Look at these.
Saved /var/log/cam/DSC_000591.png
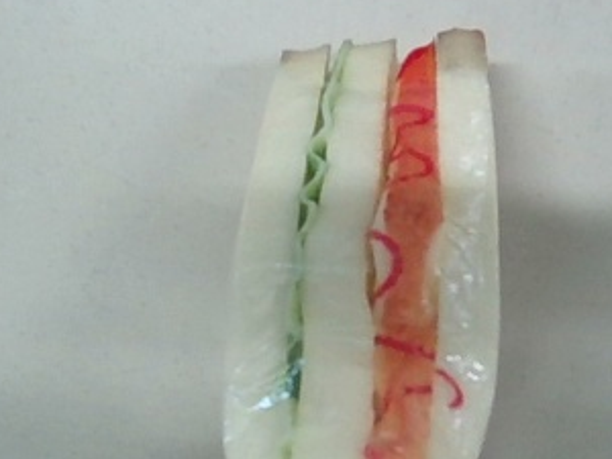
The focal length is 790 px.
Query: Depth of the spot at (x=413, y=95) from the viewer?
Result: 162 mm
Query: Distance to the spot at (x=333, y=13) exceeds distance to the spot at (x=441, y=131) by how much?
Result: 54 mm
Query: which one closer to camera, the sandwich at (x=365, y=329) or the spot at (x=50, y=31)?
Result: the sandwich at (x=365, y=329)
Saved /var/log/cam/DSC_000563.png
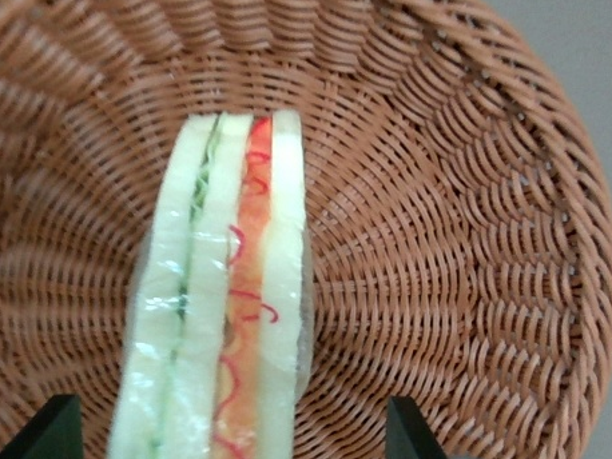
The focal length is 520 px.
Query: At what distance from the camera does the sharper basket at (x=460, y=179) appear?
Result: 228 mm
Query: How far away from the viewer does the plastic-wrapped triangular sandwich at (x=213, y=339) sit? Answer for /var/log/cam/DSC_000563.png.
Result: 139 mm
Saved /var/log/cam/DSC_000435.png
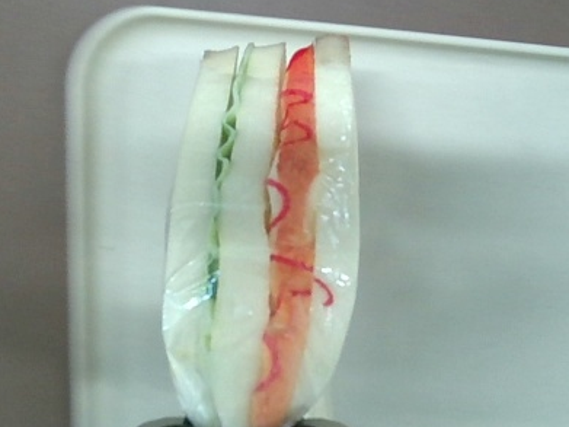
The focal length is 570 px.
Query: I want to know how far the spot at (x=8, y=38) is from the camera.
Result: 235 mm
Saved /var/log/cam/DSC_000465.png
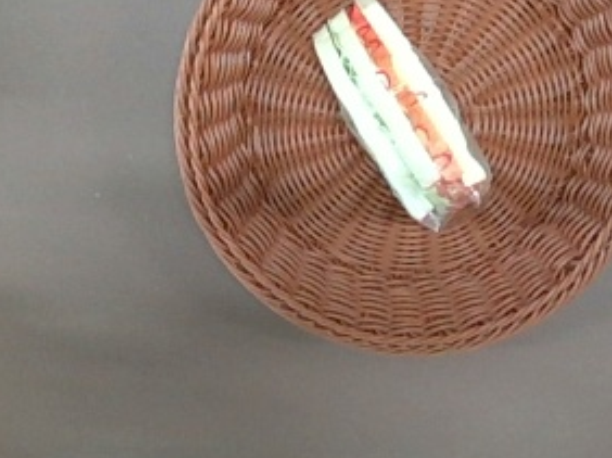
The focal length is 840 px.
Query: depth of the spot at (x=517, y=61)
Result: 528 mm
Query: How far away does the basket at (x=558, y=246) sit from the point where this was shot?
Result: 535 mm
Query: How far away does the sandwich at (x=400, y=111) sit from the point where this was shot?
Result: 460 mm
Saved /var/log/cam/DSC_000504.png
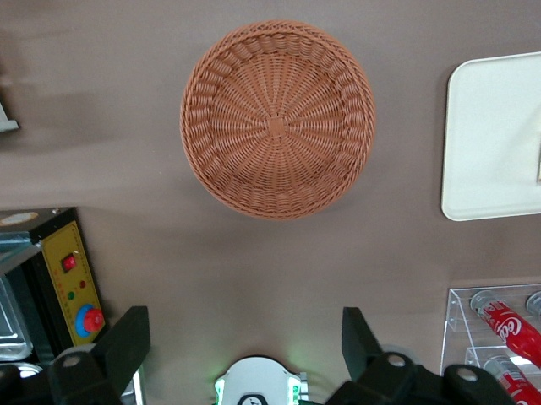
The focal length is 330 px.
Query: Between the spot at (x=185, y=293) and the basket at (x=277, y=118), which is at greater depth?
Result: the spot at (x=185, y=293)
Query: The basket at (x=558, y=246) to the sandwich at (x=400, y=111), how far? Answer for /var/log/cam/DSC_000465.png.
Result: 154 mm
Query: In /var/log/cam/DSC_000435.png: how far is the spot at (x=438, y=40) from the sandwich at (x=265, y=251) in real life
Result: 136 mm
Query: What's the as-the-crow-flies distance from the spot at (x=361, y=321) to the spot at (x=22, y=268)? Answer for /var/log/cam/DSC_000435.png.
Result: 158 mm
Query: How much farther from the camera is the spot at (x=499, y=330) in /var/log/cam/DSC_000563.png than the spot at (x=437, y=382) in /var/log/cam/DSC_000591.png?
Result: 102 mm
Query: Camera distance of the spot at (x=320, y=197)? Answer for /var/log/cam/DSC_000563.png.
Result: 228 mm
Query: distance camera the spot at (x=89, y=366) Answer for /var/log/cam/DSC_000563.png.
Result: 231 mm
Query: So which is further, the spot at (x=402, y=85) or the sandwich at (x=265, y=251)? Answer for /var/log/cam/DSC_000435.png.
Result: the spot at (x=402, y=85)
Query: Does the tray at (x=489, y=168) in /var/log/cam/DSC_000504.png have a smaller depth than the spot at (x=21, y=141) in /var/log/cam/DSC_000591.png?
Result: nope
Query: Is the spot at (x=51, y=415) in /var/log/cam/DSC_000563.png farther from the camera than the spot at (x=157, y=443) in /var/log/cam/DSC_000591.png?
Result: nope
